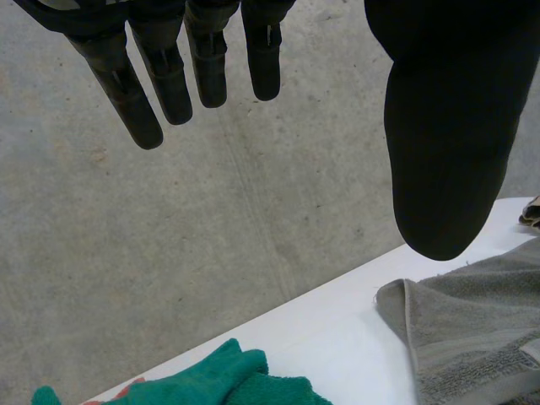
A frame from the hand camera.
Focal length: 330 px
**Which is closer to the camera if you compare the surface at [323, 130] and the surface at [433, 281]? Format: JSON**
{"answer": "surface at [433, 281]"}

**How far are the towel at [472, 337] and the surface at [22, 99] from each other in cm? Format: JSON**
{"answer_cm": 75.7}

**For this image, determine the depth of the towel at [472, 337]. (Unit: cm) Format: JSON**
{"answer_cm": 35.3}

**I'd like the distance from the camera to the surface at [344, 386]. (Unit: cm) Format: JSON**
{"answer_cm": 39.3}

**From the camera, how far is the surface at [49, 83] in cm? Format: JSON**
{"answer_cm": 58.1}

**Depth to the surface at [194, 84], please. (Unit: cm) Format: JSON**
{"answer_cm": 65.8}

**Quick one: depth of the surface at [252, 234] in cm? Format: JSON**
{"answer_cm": 69.7}

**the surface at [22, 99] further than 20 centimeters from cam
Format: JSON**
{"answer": true}

